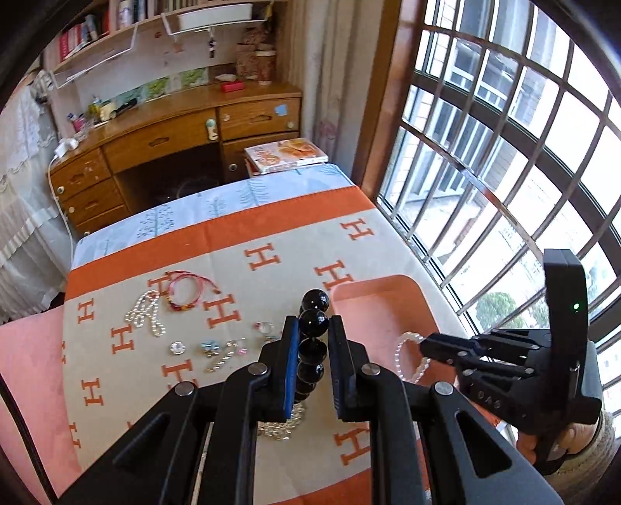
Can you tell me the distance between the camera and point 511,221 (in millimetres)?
430

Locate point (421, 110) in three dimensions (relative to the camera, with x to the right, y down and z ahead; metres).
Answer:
(0.419, -0.568, 0.683)

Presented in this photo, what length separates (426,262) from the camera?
2.647ft

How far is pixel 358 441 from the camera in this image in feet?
0.74

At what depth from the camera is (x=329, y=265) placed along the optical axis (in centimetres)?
37.2

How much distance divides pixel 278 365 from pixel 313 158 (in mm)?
770

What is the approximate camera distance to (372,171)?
2.888 ft

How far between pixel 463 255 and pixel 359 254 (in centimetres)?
48.8

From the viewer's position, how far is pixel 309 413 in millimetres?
245

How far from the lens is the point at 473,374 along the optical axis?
4.77 inches

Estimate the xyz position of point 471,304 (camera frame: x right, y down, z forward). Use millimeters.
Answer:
(523, 131, 634)

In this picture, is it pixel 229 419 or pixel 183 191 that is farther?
pixel 183 191

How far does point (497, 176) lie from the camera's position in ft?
1.45

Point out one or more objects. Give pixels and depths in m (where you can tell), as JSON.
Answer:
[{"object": "box", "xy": [287, 155], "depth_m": 0.743}, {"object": "pearl necklace", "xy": [150, 315]}, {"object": "black bead bracelet", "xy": [314, 323]}]

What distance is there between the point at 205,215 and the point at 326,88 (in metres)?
0.73

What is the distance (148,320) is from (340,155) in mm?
971

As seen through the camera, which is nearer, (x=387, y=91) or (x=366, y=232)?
(x=366, y=232)

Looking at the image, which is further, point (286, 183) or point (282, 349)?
point (286, 183)
